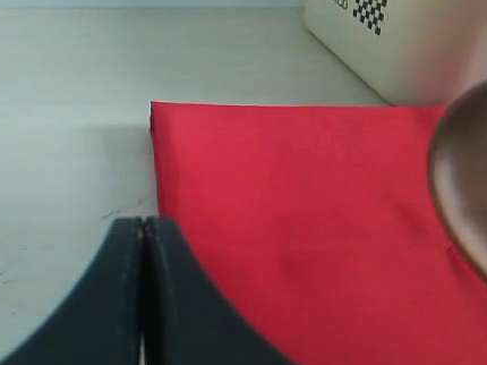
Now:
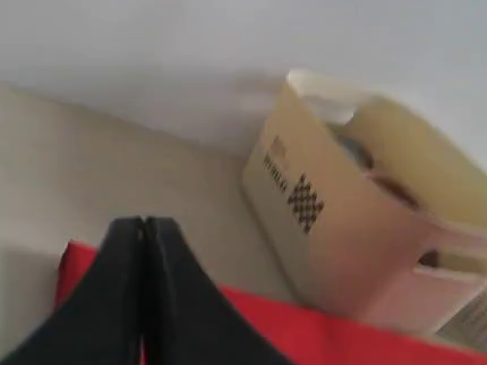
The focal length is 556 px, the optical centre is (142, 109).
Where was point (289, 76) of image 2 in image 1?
out of view
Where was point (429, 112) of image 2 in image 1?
out of view
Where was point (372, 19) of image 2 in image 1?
out of view
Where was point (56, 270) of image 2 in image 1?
[148, 134]
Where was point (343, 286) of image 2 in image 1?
[429, 66]
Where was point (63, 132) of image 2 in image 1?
[121, 33]
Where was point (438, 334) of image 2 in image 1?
out of view
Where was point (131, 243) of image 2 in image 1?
on the gripper
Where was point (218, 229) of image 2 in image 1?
[292, 67]
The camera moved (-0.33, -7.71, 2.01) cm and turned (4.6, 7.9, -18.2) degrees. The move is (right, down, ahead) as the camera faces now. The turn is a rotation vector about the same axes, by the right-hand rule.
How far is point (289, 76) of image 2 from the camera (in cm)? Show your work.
Match in image 1: out of view, so can't triangulate
Estimated depth: about 58.4 cm
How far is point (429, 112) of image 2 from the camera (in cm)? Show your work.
Match in image 1: out of view, so can't triangulate
Estimated depth: about 63.2 cm
